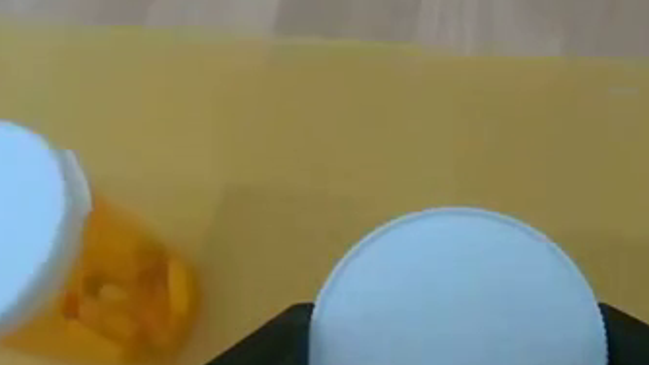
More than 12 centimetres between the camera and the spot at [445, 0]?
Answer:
yes
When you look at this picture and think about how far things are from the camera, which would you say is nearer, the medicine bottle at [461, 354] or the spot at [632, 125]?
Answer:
medicine bottle at [461, 354]
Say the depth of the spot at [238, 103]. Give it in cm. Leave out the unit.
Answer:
20.5
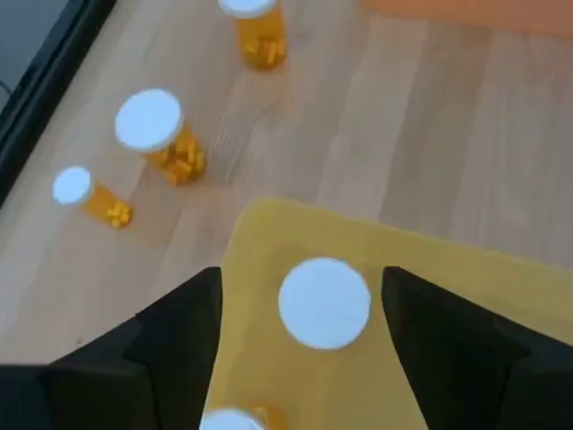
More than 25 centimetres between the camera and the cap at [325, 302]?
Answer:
no
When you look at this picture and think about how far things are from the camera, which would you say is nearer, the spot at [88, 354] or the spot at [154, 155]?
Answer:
spot at [88, 354]
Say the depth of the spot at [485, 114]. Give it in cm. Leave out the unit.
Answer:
28.6
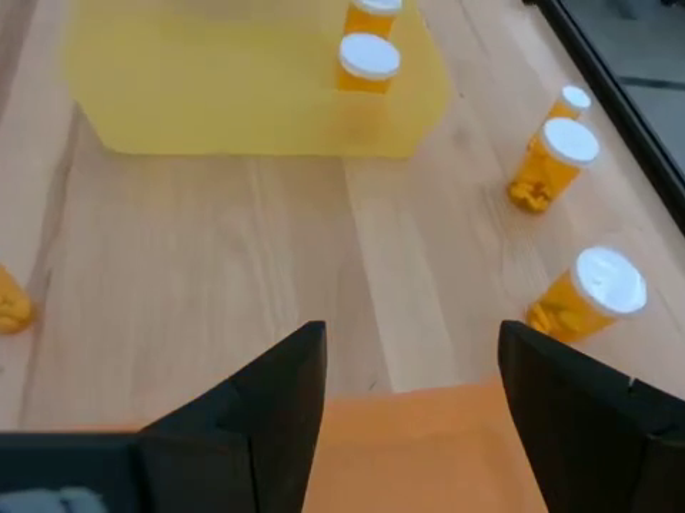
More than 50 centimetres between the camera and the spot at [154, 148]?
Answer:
no
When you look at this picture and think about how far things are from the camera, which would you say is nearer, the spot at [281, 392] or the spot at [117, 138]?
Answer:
spot at [281, 392]
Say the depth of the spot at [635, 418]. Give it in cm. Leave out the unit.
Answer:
5.9
